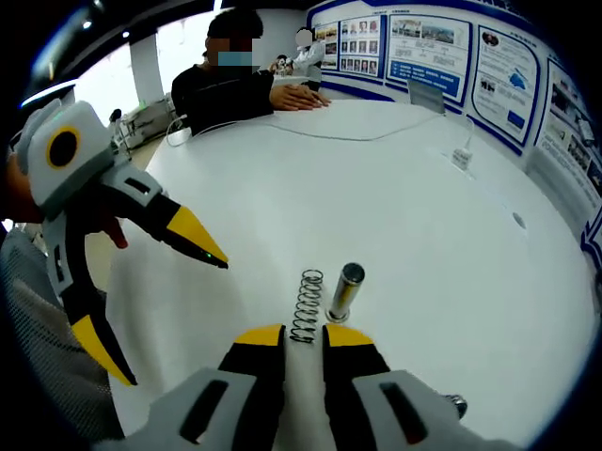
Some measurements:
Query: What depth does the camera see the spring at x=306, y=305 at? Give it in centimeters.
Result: 13.5 centimeters
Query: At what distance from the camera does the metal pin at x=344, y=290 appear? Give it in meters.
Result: 0.093 meters
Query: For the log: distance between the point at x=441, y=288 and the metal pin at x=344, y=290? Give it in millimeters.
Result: 110 millimeters
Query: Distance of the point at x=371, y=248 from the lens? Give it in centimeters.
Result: 16.9 centimeters
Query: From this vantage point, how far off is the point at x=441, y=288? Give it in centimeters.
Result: 13.7 centimeters
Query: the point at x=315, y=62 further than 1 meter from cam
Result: yes
